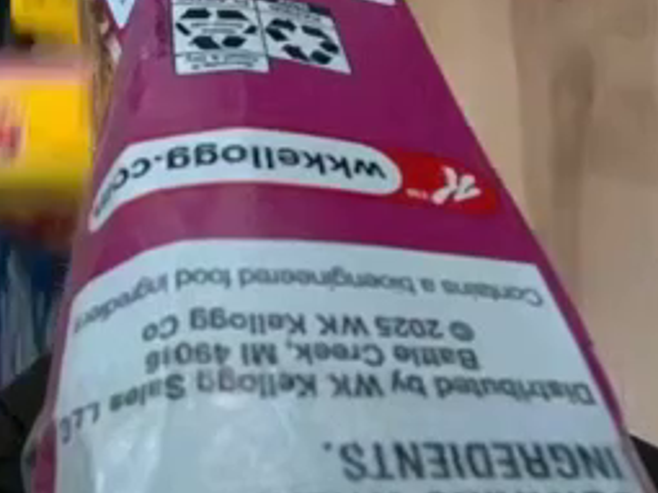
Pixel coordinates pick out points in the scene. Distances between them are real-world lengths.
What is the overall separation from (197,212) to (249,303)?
0.01 metres

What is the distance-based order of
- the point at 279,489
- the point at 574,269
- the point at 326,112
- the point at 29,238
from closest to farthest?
the point at 279,489
the point at 326,112
the point at 29,238
the point at 574,269

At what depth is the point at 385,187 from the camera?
0.252 ft

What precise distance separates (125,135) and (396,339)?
0.108 ft

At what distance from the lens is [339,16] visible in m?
0.10

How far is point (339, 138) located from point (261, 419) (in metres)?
0.03

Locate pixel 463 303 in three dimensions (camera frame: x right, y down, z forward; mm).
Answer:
(10, 4, 71)

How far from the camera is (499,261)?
0.246 feet

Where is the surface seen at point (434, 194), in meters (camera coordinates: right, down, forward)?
(0.009, -0.005, 0.078)

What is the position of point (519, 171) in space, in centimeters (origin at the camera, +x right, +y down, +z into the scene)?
(7.5, -3.1, 35.4)

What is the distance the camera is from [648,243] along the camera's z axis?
0.35 m

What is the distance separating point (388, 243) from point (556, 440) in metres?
0.02

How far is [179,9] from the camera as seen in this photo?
90mm

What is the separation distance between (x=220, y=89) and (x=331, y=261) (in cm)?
2.3

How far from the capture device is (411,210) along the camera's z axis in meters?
0.08

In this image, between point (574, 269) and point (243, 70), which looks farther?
point (574, 269)

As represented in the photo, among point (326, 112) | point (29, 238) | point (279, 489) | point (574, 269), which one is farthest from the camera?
point (574, 269)

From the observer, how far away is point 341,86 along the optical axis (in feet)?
0.28

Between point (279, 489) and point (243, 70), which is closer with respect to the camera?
point (279, 489)

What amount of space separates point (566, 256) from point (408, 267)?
0.29 metres

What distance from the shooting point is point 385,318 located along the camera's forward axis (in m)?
0.07

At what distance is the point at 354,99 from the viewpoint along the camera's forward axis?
3.33 inches

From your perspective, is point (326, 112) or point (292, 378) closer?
point (292, 378)
